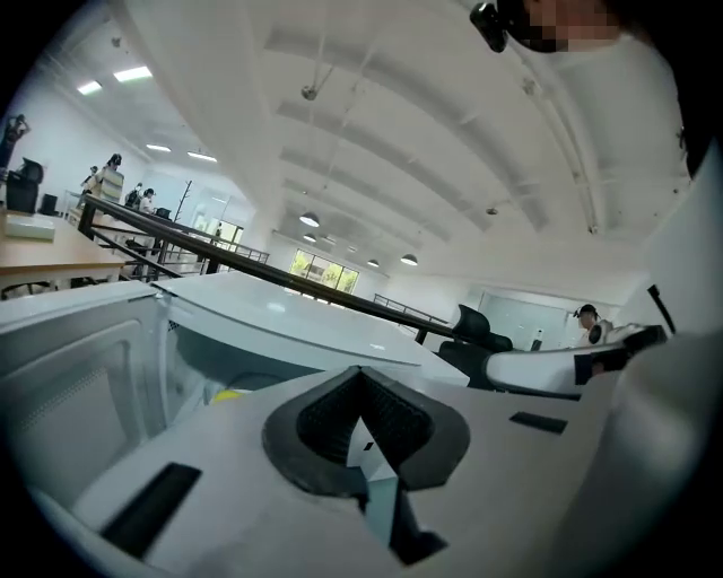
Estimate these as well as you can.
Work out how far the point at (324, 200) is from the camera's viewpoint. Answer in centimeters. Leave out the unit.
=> 523.3
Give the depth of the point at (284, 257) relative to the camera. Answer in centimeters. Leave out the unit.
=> 557.3
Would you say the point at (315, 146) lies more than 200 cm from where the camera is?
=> Yes.
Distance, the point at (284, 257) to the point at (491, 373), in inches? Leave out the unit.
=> 244.7
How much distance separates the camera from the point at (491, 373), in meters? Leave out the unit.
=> 0.109
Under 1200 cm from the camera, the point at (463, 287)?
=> Yes.
